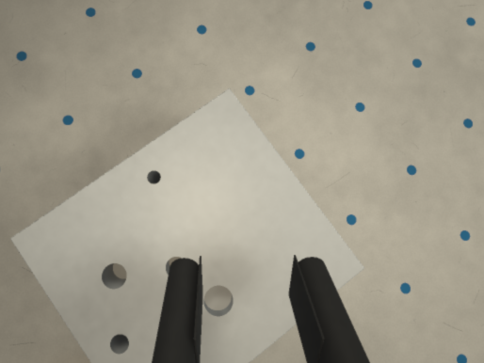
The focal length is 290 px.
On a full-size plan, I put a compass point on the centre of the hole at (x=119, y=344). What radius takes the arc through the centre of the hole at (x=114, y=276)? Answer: Around 0.03 meters
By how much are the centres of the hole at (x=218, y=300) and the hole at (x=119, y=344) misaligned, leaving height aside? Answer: Around 0.04 meters
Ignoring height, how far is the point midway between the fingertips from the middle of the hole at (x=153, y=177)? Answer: Around 0.05 meters
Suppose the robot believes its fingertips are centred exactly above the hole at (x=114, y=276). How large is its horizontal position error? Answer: Around 0.05 meters
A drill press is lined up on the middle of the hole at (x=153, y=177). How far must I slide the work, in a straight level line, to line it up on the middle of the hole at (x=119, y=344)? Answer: Around 0.07 meters
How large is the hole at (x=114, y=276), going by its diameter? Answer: Around 0.01 meters
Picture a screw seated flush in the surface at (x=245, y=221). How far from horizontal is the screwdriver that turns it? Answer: Around 90 degrees
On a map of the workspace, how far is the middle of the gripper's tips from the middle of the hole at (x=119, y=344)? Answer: Around 0.06 meters
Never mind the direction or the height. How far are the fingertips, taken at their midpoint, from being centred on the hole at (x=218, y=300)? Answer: Around 0.02 meters
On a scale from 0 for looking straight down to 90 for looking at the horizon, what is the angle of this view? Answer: Around 9 degrees
